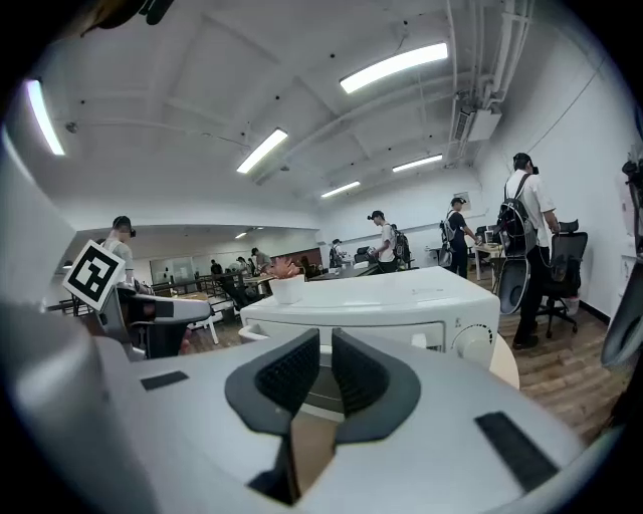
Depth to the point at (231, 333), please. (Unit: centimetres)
The depth is 224.0 centimetres.

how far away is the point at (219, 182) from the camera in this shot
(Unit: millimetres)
2970 millimetres, roughly.

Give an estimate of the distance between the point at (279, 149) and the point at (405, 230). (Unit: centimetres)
Close to 405.9 centimetres.

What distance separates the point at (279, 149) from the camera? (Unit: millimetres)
Maybe 2924 millimetres.

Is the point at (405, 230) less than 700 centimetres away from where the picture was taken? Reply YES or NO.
YES

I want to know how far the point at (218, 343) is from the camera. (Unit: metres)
I'd say 1.902 metres.

